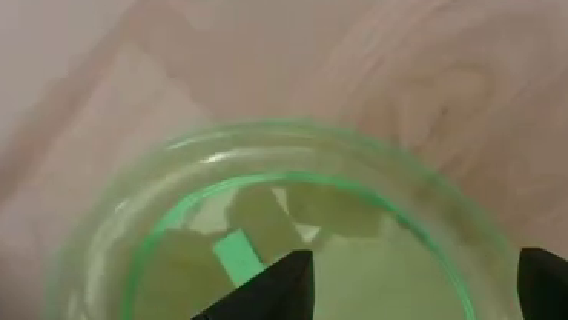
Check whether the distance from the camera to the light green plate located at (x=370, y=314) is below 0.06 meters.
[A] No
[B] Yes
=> A
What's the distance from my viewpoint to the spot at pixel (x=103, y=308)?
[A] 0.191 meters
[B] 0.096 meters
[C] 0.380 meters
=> A
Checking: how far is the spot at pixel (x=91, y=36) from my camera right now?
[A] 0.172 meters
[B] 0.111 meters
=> A
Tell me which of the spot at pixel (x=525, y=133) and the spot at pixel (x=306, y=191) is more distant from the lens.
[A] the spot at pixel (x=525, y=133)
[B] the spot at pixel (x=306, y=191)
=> B
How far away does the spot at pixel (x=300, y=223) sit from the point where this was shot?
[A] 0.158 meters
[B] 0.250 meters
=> A
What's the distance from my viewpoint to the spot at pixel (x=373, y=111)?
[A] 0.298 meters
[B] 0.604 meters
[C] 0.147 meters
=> C
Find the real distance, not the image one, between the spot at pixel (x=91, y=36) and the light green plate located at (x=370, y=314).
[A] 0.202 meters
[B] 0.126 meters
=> B
